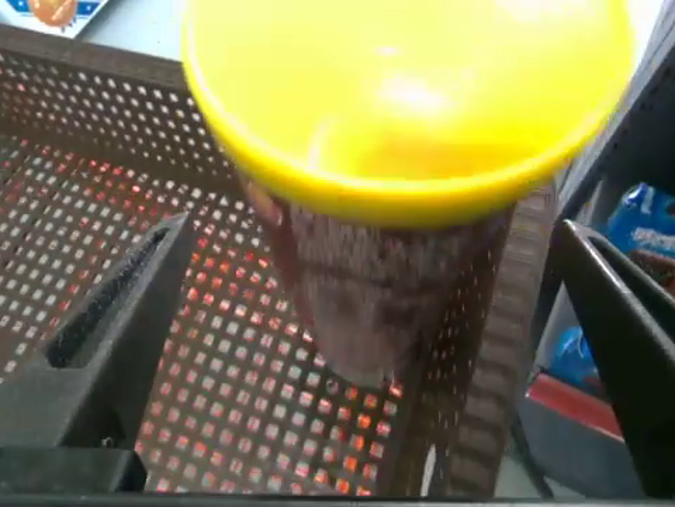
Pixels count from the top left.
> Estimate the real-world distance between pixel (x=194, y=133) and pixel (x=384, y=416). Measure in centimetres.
~20.4cm
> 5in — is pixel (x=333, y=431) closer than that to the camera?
no
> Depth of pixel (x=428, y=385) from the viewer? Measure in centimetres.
~23.9cm
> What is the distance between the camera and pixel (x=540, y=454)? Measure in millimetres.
~872mm
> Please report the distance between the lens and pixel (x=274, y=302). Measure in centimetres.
~28.3cm
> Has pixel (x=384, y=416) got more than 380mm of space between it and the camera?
no
